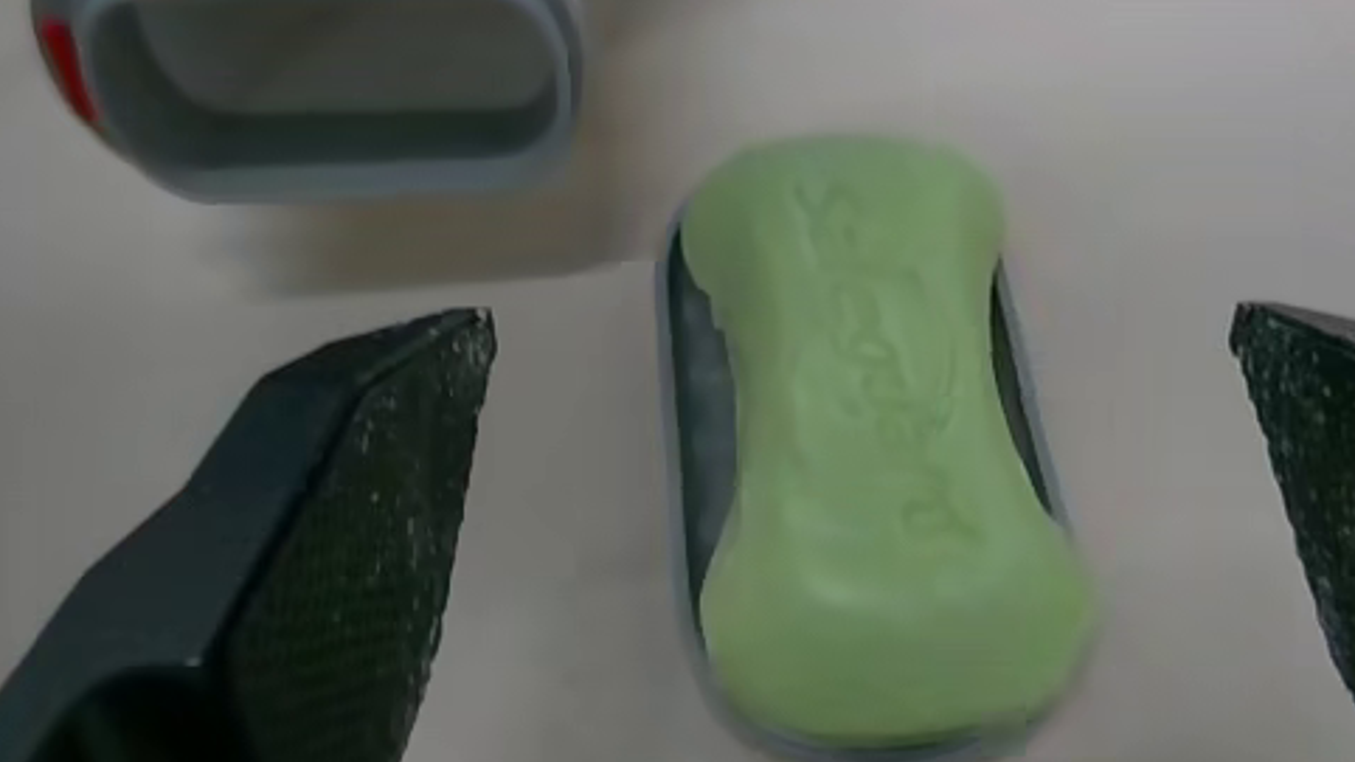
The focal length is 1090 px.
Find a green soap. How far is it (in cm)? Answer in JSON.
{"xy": [898, 591], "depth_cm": 12.3}
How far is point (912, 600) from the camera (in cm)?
12.2
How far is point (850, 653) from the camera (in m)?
0.121
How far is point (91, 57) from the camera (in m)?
0.135
